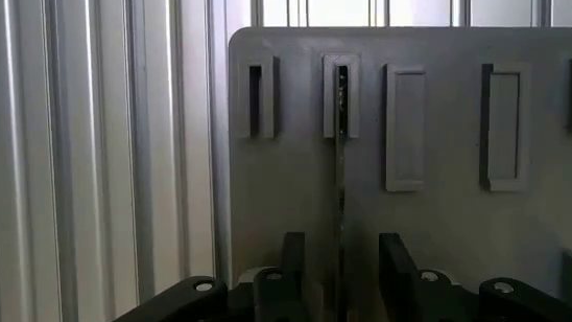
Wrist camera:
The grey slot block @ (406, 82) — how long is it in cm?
about 5.6cm

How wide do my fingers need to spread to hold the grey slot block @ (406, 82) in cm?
about 1.8cm

